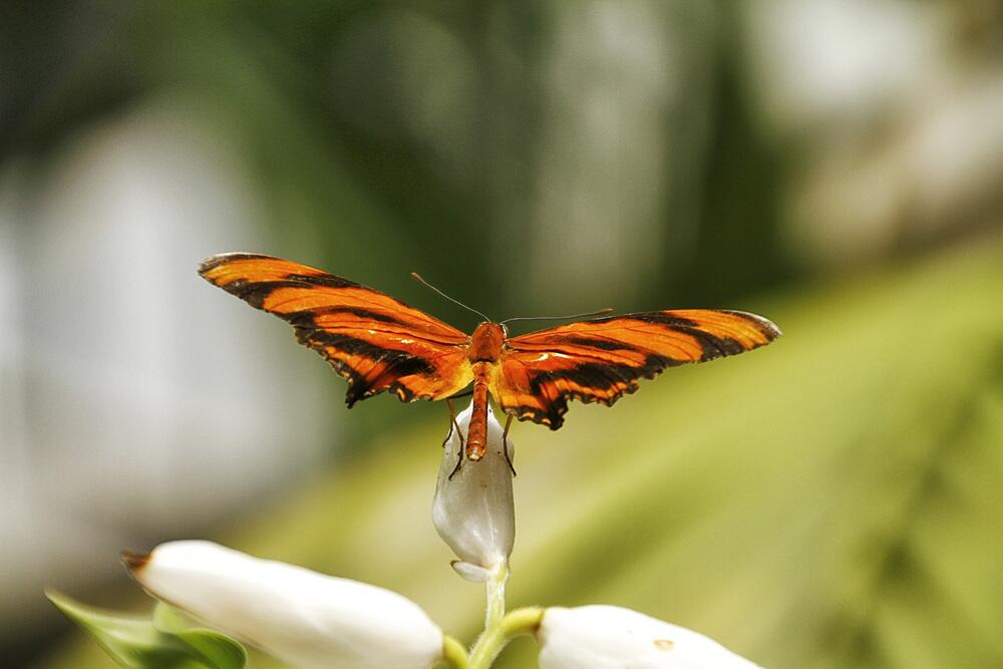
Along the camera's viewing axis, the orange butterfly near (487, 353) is 20.4 centimetres out.
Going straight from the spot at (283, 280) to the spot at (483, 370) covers 3.0 centimetres.
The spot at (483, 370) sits 20.4 centimetres from the camera.
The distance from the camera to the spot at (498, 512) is 21.4 centimetres.
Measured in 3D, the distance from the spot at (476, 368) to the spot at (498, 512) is 2.3 centimetres.
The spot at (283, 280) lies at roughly 20.6 centimetres from the camera.
